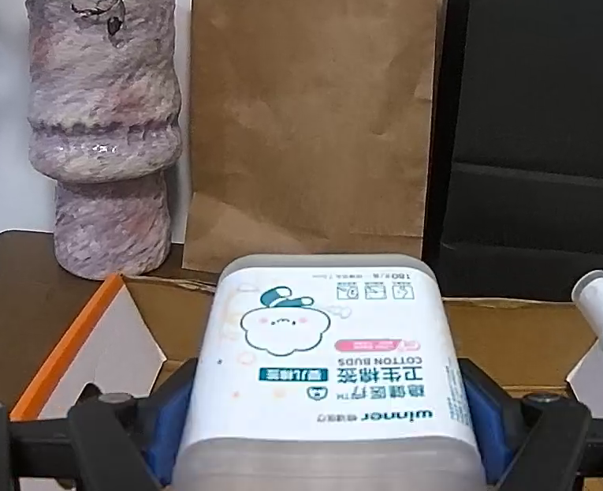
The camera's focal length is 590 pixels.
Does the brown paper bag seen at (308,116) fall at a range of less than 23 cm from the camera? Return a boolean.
False
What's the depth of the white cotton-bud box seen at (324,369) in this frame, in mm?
~124 mm
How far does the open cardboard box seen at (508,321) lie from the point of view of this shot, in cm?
~35.8 cm
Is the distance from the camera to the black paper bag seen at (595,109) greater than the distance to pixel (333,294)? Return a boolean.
True
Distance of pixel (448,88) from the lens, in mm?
~440 mm
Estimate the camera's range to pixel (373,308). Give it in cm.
~14.0 cm
